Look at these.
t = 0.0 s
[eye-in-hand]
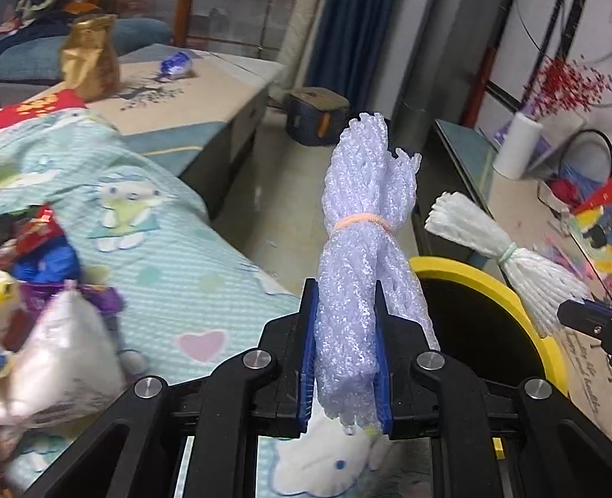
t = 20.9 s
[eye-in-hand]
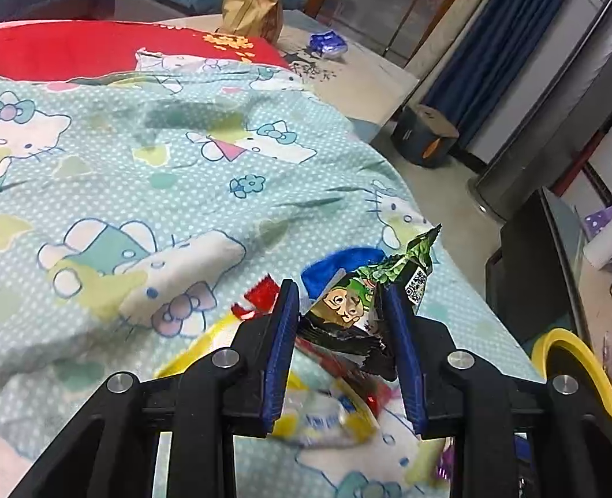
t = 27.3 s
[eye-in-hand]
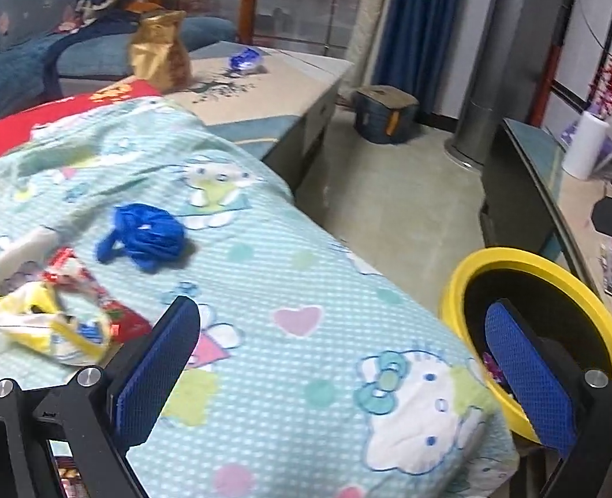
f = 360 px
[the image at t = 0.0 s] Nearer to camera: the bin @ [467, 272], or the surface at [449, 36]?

bin @ [467, 272]

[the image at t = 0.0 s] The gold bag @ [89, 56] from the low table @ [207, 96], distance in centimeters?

40

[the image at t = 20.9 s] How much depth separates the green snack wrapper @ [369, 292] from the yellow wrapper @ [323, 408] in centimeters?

4

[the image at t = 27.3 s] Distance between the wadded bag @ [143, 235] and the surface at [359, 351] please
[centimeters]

18

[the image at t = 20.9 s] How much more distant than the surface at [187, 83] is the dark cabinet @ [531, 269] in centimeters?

67

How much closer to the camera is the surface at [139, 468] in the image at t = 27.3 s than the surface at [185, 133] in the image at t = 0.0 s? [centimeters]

63

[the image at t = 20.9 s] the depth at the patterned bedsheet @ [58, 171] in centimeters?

21

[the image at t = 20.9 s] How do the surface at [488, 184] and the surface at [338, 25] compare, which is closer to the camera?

surface at [488, 184]

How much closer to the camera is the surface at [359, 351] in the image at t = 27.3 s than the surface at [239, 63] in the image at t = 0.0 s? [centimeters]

113

